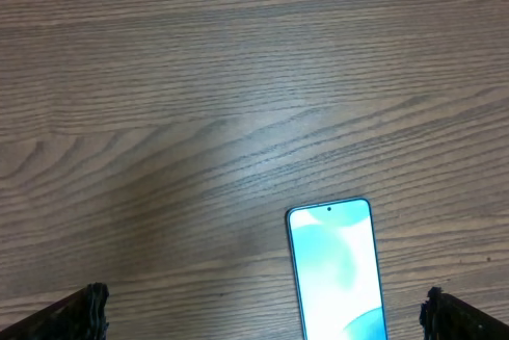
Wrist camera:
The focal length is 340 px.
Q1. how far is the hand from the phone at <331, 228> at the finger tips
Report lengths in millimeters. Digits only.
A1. 206

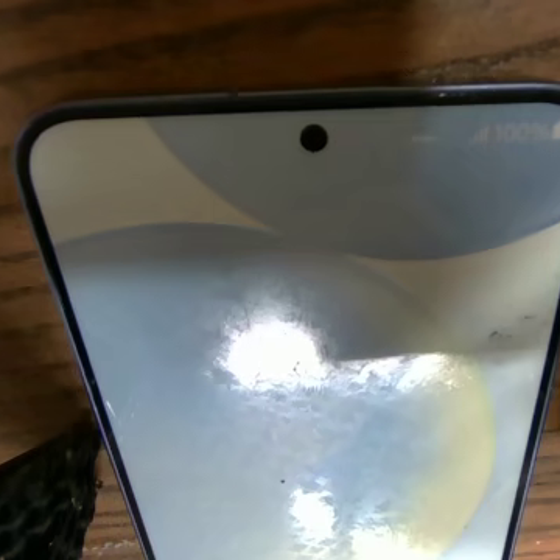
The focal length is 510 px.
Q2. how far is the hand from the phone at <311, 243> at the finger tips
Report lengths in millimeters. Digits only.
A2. 45

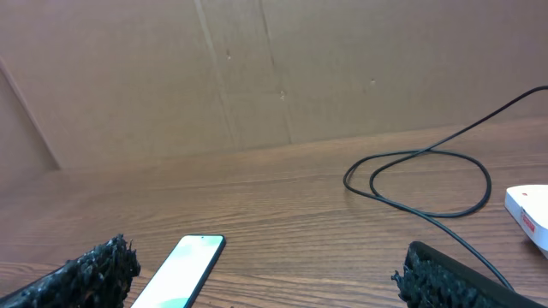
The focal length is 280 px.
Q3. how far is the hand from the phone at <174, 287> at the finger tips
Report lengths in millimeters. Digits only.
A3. 300

